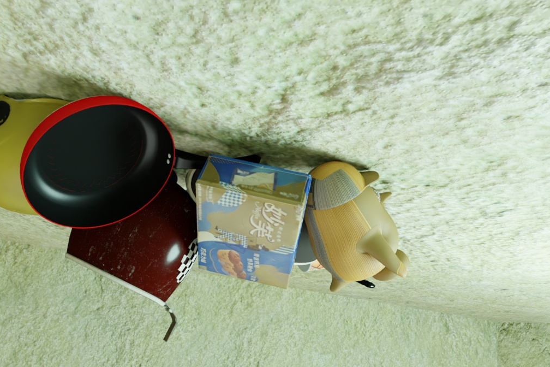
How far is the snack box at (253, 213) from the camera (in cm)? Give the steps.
Opposite edges: (255, 162), (230, 276)
Real span across the line of sight: about 18.0 cm
Span in the image = sqrt((255 - 230)^2 + (276 - 162)^2) = 117 px
Focal length: about 500 px
Depth = focal length * real span / span in the image = 500 * 18.0 / 117 = 76.9 cm
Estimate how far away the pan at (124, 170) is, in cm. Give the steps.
Opposite edges: (20, 163), (204, 161)
Real span across the line of sight: about 26.8 cm
Span in the image = sqrt((204 - 20)^2 + (163 - 161)^2) = 184 px
Depth = focal length * real span / span in the image = 500 * 26.8 / 184 = 72.8 cm
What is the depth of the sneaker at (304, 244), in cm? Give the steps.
Opposite edges: (192, 175), (320, 267)
Real span across the line of sight: about 28.8 cm
Span in the image = sqrt((320 - 192)^2 + (267 - 175)^2) = 158 px
Depth = focal length * real span / span in the image = 500 * 28.8 / 158 = 91.1 cm
